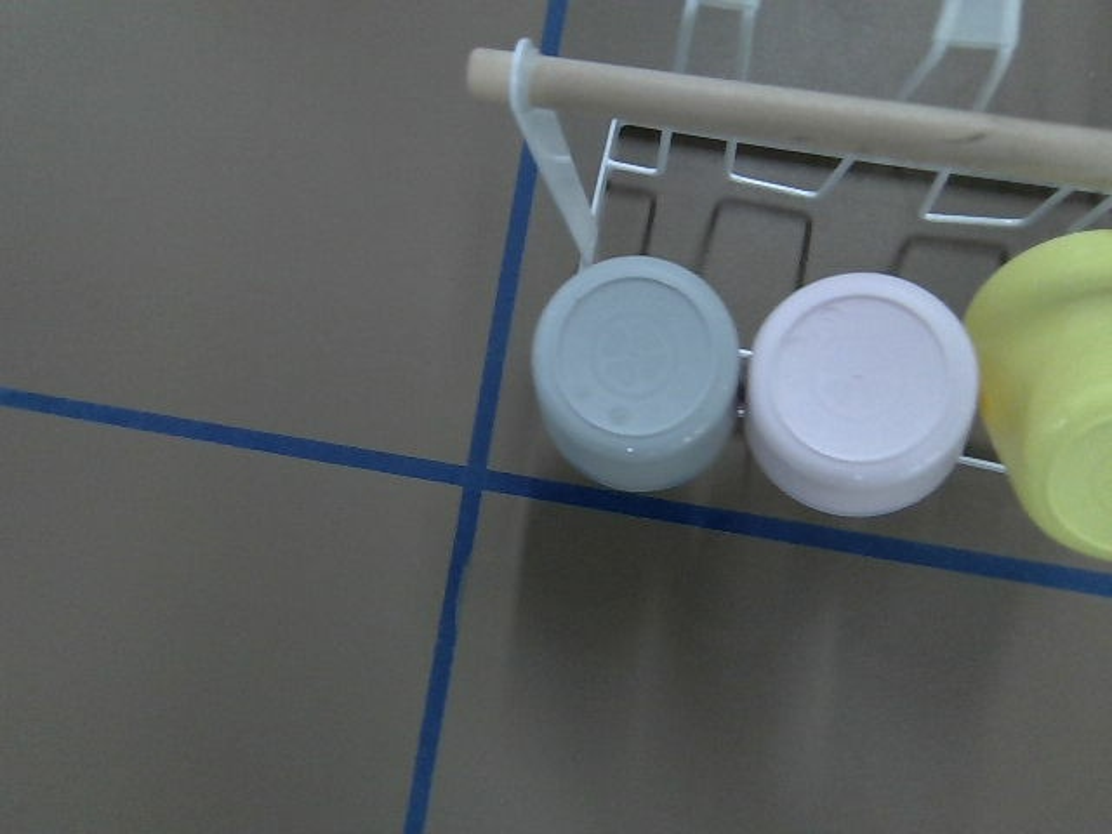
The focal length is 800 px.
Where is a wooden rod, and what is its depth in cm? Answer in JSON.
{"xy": [782, 117], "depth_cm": 20.4}
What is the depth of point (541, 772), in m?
0.368
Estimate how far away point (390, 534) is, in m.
0.390
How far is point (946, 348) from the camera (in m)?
0.203
